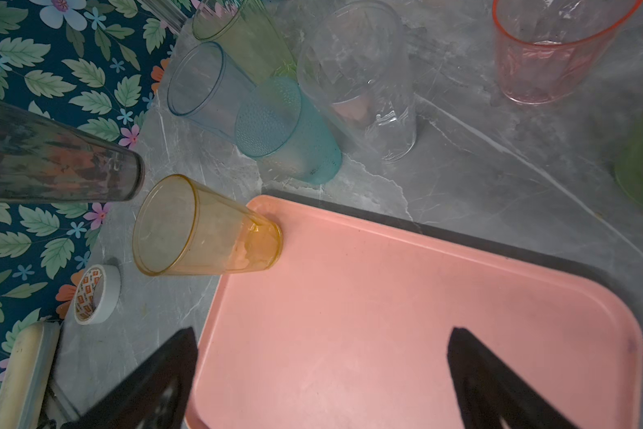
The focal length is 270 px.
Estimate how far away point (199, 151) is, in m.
0.480
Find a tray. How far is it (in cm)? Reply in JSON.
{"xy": [324, 335], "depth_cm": 28.6}
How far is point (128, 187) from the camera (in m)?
0.320
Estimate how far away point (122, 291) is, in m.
0.467
